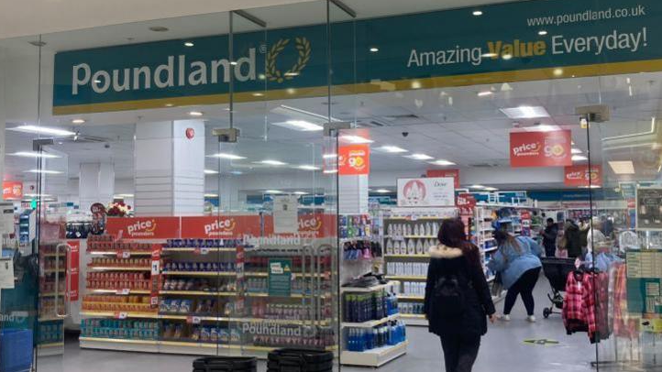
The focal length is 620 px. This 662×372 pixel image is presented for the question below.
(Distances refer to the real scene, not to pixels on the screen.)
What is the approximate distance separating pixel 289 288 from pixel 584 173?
14795 mm

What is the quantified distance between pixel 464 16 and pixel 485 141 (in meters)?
9.40

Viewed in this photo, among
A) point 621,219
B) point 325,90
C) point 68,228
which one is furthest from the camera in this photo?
point 68,228

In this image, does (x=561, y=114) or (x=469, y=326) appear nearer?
(x=469, y=326)

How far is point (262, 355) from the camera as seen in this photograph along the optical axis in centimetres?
476

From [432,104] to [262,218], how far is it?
1.97 m

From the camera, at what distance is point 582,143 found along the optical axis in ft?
50.8

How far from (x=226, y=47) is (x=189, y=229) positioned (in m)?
3.22

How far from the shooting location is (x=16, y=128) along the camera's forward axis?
20.7 ft

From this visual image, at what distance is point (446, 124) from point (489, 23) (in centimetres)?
604

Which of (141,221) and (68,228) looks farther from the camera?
(68,228)

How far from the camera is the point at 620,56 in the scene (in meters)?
4.39

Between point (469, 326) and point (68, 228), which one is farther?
point (68, 228)

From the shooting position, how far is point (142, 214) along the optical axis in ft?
30.6

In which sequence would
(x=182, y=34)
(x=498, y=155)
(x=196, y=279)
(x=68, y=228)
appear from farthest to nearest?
1. (x=498, y=155)
2. (x=68, y=228)
3. (x=196, y=279)
4. (x=182, y=34)

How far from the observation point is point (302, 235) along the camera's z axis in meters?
4.83

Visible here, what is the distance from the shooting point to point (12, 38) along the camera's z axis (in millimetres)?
5826

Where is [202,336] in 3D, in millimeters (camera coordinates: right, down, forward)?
(-1695, 1988, 8156)

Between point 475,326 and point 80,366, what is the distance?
4878 millimetres

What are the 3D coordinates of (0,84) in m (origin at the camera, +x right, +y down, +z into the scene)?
(-3.19, -0.98, 6.07)

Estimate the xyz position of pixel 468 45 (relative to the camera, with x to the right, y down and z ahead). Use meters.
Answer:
(1.11, -1.13, 4.97)

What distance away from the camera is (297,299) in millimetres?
4784

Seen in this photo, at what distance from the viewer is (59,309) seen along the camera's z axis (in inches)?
241
